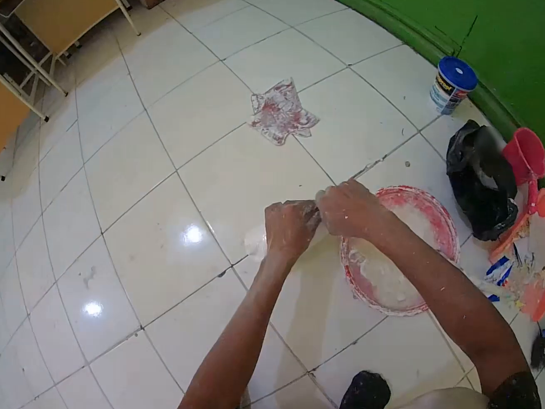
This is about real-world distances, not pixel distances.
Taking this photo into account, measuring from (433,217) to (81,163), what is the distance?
1101 millimetres

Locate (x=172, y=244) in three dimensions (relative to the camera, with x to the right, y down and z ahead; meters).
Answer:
(-0.242, 0.094, 0.582)

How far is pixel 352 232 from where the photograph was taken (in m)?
0.36

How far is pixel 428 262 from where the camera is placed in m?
0.29

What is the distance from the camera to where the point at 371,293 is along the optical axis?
1.608 feet

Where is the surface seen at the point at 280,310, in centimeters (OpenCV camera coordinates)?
(1.6, 22.7, 52.0)

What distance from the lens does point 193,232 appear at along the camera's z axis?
1.926ft

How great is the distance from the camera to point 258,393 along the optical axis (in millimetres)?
467

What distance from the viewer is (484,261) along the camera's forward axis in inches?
18.17

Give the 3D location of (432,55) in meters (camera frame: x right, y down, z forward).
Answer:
(0.535, -0.520, 0.639)

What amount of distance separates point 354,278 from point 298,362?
0.22 m

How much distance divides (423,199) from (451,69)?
0.37 m

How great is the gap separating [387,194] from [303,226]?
25.4cm

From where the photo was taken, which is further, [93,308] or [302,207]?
[93,308]

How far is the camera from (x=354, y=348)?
470mm

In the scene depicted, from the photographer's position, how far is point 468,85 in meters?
0.47

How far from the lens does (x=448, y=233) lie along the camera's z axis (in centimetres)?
50.2

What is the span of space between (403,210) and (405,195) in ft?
0.12

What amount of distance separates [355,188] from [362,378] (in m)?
0.40
